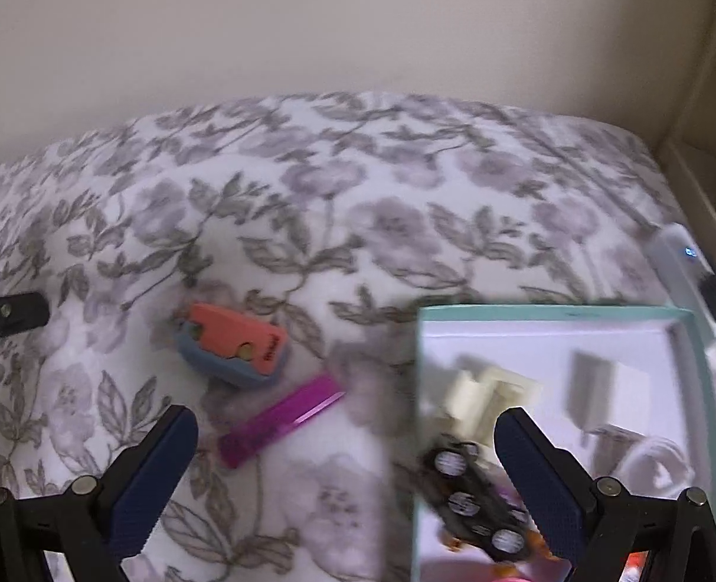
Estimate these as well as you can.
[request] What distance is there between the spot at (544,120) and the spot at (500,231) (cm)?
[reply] 20.8 centimeters.
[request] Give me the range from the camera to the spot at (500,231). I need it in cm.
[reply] 27.2 centimeters.
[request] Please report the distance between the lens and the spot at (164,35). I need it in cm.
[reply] 31.6 centimeters.
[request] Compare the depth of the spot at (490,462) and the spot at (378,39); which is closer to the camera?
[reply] The spot at (490,462).
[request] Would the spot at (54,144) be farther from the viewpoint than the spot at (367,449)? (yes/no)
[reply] Yes.
